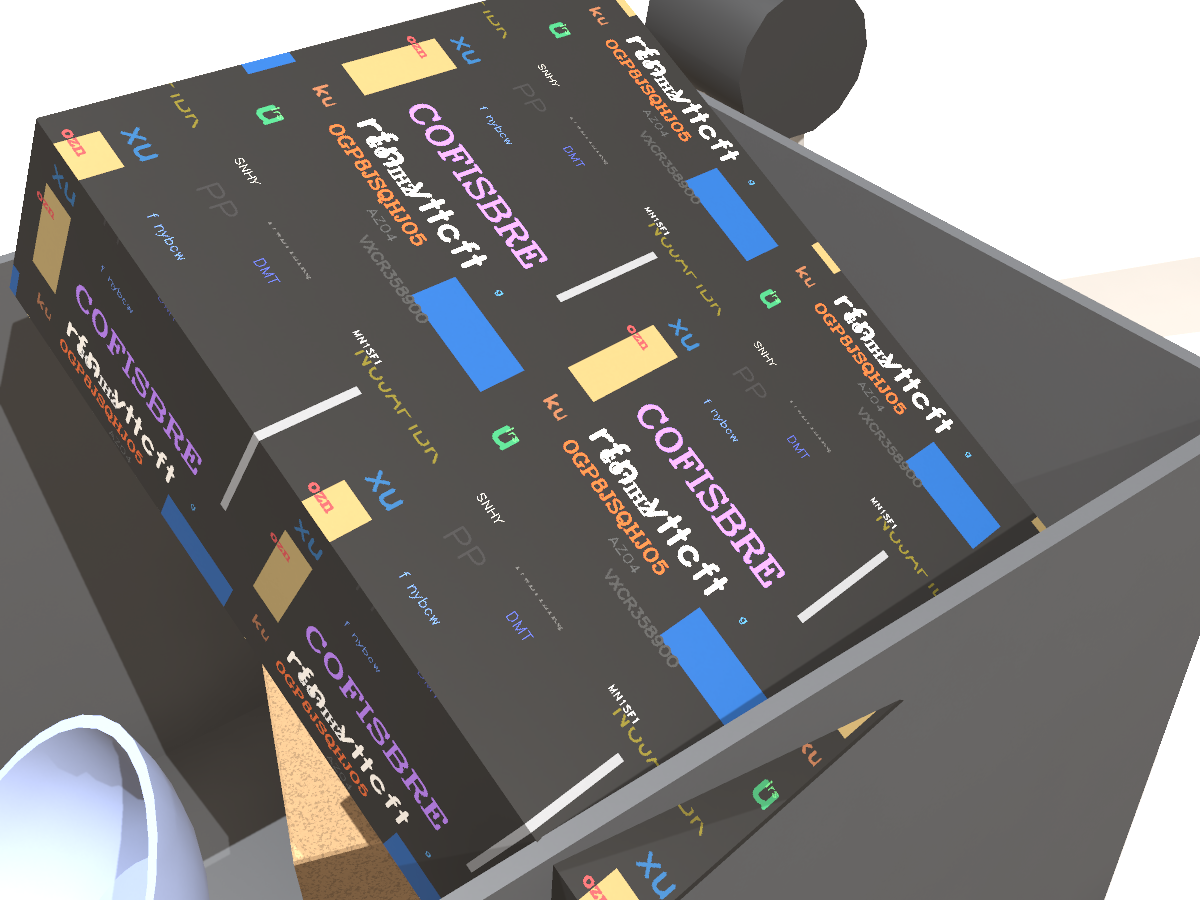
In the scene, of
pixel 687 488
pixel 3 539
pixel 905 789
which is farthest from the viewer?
pixel 3 539

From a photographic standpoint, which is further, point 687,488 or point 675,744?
point 687,488

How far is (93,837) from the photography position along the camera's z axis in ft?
1.11

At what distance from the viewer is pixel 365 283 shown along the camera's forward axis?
0.28m

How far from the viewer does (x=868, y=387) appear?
330 millimetres

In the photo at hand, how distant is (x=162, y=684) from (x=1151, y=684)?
339 mm

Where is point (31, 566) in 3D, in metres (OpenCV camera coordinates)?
(-0.185, 0.038, 0.452)

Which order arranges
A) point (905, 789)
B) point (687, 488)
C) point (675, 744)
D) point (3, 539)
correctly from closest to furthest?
1. point (675, 744)
2. point (687, 488)
3. point (905, 789)
4. point (3, 539)

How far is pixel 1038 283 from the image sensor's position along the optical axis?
14.82 inches

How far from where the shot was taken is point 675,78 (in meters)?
0.35

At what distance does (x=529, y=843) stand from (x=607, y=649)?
4.0 centimetres

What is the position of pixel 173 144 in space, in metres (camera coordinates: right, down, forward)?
(-0.085, -0.061, 0.278)

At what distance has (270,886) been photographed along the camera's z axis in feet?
1.59

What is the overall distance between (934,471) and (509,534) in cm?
11.3

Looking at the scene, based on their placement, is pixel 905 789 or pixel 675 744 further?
pixel 905 789

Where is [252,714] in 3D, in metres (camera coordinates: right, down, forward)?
(-0.136, 0.104, 0.545)

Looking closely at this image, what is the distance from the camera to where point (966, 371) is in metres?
0.41

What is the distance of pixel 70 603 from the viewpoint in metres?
0.47

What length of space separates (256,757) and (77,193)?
0.31 meters

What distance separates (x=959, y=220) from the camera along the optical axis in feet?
2.75

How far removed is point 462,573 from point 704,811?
6.3cm

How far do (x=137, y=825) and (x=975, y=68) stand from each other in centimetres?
85.6
